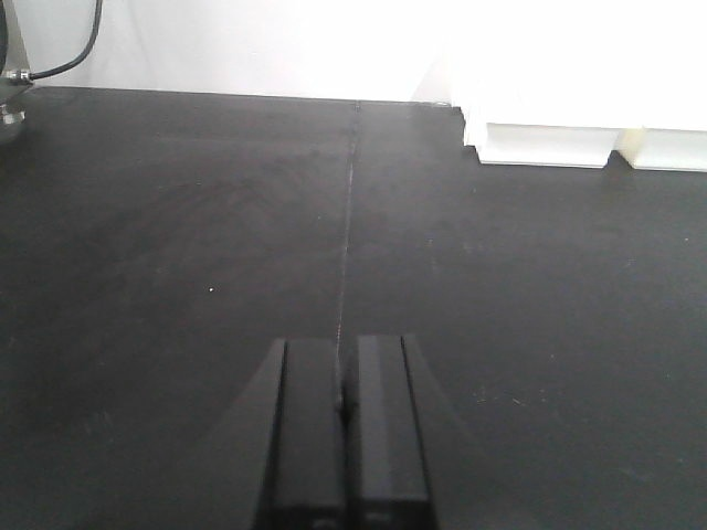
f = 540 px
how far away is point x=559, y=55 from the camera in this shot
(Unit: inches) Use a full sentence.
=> Relative to the camera, point x=559, y=55 sits at a depth of 27.7 inches.
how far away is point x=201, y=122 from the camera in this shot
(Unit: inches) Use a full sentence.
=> Relative to the camera, point x=201, y=122 sits at a depth of 26.2 inches.
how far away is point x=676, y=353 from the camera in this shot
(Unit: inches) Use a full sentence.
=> Relative to the camera, point x=676, y=353 sits at a depth of 14.0 inches.
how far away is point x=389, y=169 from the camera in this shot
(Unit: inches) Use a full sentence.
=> Relative to the camera, point x=389, y=169 sits at a depth of 22.4 inches.
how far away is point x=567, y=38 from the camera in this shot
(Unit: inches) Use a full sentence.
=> Relative to the camera, point x=567, y=38 sits at a depth of 27.5 inches.
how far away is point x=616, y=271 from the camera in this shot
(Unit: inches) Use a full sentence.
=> Relative to the camera, point x=616, y=271 sits at a depth of 16.8 inches.
